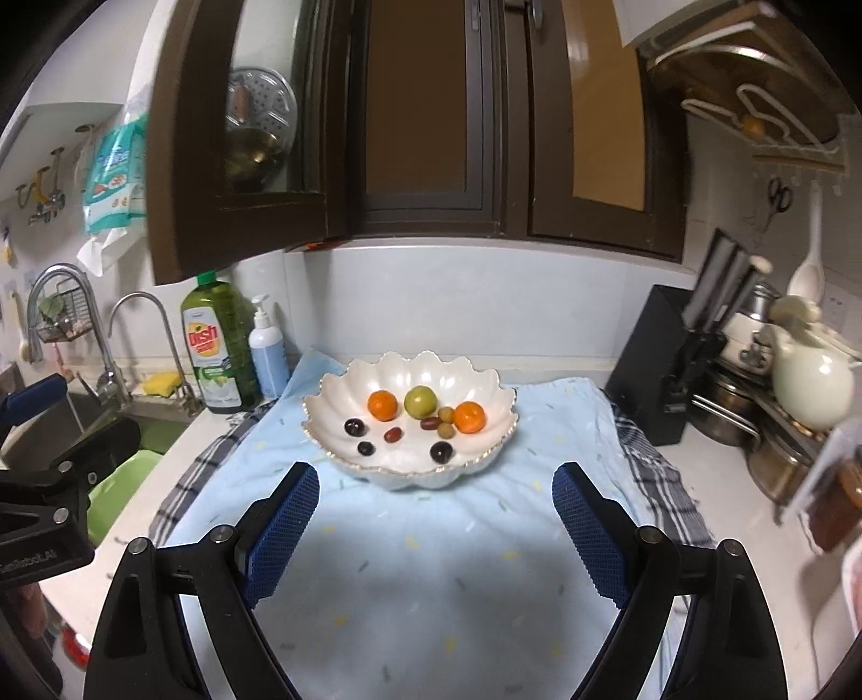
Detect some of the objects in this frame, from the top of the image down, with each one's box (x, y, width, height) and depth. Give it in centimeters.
- green dish soap bottle: [181, 271, 79, 143]; 43.1 cm
- black knife block: [605, 285, 121, 161]; 41.4 cm
- white pump bottle: [249, 295, 40, 106]; 49.0 cm
- white scalloped bowl: [302, 351, 216, 139]; 42.2 cm
- light blue cloth: [168, 352, 487, 348]; 26.0 cm
- yellow sponge: [142, 372, 39, 26]; 54.9 cm
- green fruit: [404, 385, 33, 34]; 47.7 cm
- orange fruit: [367, 390, 31, 32]; 47.5 cm
- orange fruit: [454, 401, 32, 33]; 44.8 cm
- black white plaid cloth: [149, 402, 125, 145]; 30.3 cm
- black white plaid cloth: [611, 402, 104, 146]; 30.8 cm
- green fruit: [437, 423, 19, 17]; 44.9 cm

